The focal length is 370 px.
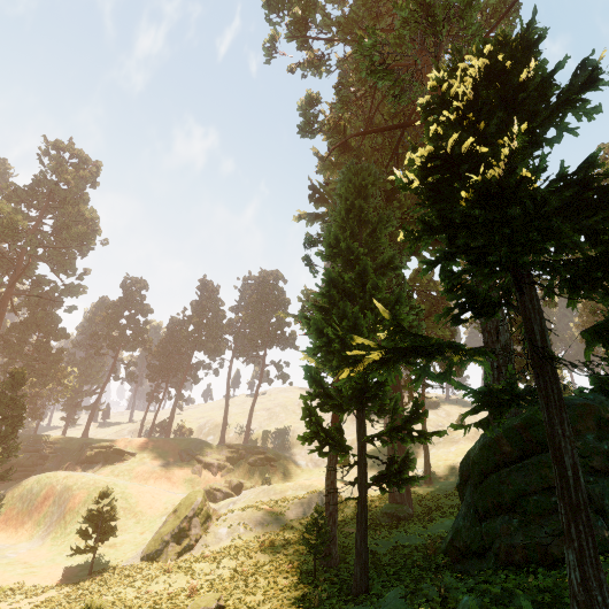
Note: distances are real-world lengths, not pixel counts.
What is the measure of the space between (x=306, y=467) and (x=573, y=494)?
5908 centimetres

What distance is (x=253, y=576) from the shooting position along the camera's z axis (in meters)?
21.4

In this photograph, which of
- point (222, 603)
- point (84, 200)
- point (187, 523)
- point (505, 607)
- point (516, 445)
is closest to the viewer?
point (505, 607)

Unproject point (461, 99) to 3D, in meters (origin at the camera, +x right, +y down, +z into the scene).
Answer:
(3.75, -4.86, 8.53)

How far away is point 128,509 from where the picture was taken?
40.4 metres

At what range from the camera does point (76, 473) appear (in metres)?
44.6

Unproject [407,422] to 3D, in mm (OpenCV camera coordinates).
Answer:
(4848, 5504, 16830)

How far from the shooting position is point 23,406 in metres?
40.9

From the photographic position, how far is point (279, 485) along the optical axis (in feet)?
123

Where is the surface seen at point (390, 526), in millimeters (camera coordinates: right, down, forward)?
(6231, 15989, 25952)

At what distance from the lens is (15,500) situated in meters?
41.2

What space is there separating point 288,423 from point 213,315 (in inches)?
1109

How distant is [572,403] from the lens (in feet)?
45.8

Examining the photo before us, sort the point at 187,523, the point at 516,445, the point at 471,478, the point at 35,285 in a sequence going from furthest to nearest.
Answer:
the point at 35,285 → the point at 187,523 → the point at 471,478 → the point at 516,445

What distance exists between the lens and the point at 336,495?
23.4 metres

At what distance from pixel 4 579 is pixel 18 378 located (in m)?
19.6

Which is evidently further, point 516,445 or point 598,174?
point 516,445

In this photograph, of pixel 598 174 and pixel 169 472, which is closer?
pixel 598 174

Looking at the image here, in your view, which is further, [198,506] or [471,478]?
[198,506]

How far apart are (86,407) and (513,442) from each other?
82074 mm

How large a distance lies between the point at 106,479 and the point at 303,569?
3271cm

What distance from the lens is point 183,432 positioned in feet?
245

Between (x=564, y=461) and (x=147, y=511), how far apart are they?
44276 mm
